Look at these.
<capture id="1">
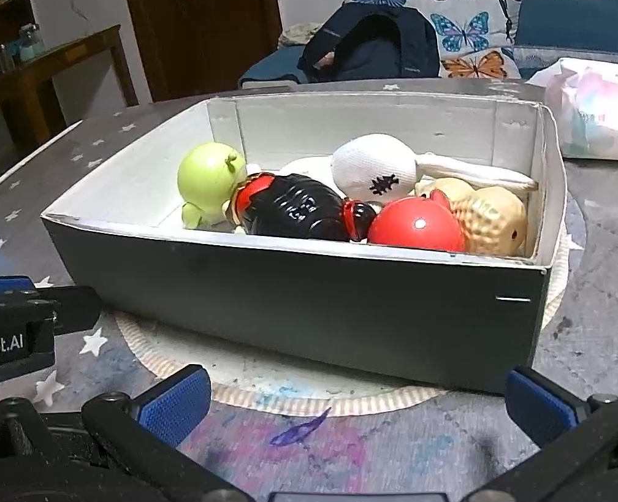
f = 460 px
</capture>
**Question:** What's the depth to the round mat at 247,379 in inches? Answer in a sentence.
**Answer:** From the look of it, the round mat at 247,379 is 8.5 inches from the camera.

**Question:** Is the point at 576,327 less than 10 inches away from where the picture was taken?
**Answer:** Yes.

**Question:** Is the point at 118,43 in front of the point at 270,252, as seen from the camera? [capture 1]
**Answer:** No.

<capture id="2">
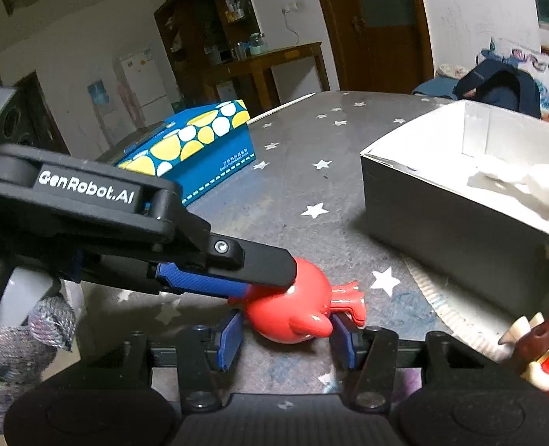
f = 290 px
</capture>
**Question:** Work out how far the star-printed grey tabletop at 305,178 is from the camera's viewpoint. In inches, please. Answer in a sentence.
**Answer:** The star-printed grey tabletop at 305,178 is at a depth of 12.9 inches.

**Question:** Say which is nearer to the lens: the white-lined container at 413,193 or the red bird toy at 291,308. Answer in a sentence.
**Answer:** The nearer to the camera, of the white-lined container at 413,193 and the red bird toy at 291,308, is the red bird toy.

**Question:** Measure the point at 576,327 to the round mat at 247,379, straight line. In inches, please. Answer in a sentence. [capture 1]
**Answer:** From the point at 576,327 to the round mat at 247,379 it is 6.5 inches.

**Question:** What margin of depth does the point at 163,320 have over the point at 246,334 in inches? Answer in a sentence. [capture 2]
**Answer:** The point at 163,320 is farther from the camera than the point at 246,334 by 1.1 inches.

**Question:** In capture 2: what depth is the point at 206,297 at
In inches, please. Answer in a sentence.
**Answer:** In camera coordinates, the point at 206,297 has a depth of 8.5 inches.

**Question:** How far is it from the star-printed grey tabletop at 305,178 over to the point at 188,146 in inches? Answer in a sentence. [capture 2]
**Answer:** As the crow flies, the star-printed grey tabletop at 305,178 to the point at 188,146 is 5.6 inches.

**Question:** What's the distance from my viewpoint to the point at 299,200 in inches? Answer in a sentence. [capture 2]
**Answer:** In camera coordinates, the point at 299,200 has a depth of 11.5 inches.

